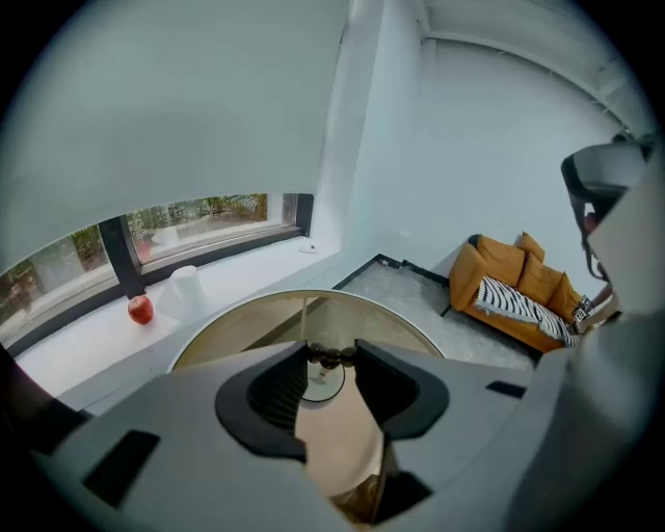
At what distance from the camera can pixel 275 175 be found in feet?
1.926

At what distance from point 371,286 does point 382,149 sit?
1.047 m

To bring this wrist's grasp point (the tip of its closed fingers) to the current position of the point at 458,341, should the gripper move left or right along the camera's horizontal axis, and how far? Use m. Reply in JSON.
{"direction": "right", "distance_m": 0.905}

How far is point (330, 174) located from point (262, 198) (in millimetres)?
601

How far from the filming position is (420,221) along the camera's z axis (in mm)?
1483

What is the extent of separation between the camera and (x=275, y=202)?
104.7cm

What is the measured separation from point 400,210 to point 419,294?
2.909 feet

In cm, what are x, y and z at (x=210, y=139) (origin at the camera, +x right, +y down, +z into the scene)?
(-37.5, -39.0, 33.0)

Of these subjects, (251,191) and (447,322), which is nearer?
(251,191)

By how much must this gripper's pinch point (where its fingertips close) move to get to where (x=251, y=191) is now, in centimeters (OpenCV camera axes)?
(-31.7, -34.1, 42.5)

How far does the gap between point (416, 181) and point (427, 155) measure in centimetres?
28.6

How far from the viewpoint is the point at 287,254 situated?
0.775 meters

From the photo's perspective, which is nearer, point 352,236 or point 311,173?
point 311,173

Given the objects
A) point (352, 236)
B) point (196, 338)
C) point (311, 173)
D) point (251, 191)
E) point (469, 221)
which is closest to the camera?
point (196, 338)

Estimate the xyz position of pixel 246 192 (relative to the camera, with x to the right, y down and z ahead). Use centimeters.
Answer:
(-32.2, -27.8, 51.9)

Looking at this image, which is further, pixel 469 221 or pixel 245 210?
pixel 469 221

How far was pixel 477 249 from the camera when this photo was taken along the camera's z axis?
1.111 meters

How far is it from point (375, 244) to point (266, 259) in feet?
3.569

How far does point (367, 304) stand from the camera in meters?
0.454

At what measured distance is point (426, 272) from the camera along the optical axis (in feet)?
5.345

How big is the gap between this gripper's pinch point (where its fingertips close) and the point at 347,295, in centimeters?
36.1

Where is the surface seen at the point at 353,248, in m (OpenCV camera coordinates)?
(0.150, -0.121, 1.083)

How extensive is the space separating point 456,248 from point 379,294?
994 mm

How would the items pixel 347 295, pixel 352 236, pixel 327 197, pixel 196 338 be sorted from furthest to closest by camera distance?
pixel 352 236 > pixel 327 197 > pixel 347 295 > pixel 196 338

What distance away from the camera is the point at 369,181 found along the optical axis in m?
0.853

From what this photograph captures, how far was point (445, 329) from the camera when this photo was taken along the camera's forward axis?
3.220 ft

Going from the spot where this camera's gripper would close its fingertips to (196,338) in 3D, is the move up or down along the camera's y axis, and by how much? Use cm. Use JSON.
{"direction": "down", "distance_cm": 10.0}
